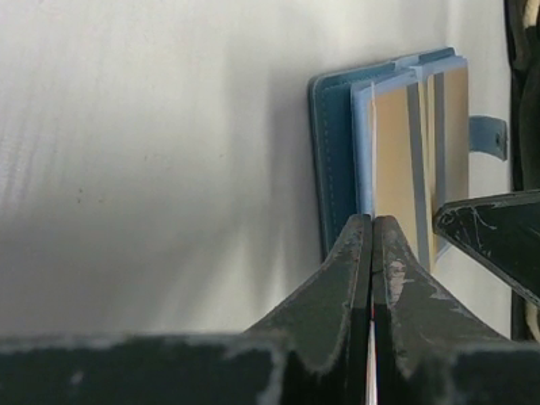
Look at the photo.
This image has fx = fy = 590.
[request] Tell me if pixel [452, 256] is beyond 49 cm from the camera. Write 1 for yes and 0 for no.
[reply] 0
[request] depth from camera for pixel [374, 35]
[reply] Estimated at 21.9 cm.
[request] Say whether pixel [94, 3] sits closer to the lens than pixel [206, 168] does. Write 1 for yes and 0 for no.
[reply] 1
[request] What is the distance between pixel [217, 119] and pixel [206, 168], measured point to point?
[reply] Around 1.2 cm.
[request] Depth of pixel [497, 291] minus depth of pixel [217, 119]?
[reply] It's 30.9 cm deeper.
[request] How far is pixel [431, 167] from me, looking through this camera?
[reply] Pixel [431, 167] sits about 25.0 cm away.
